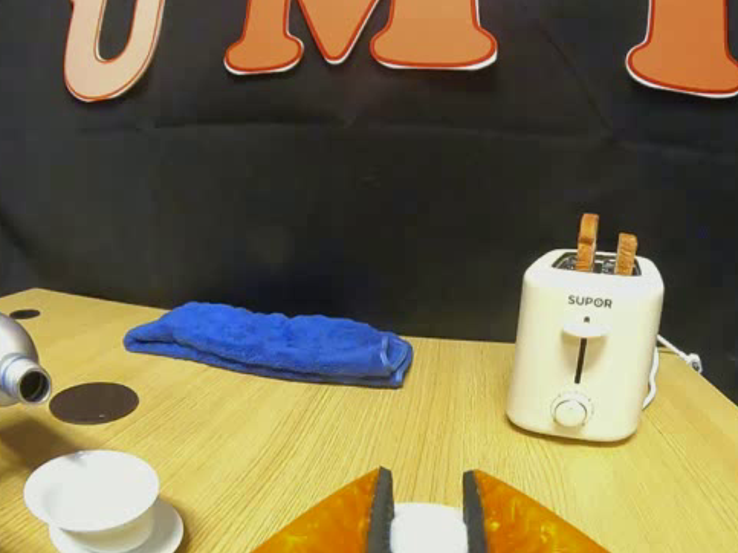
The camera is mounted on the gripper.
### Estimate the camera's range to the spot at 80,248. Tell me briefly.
Close to 32.4 inches.

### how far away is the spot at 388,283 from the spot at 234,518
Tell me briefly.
Around 17.2 inches, point to point.

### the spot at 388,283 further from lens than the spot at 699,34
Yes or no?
yes

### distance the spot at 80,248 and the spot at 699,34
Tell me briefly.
Looks like 41.6 inches.

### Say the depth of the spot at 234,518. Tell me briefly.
About 12.0 inches.

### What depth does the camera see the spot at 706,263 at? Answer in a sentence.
I'd say 19.9 inches.

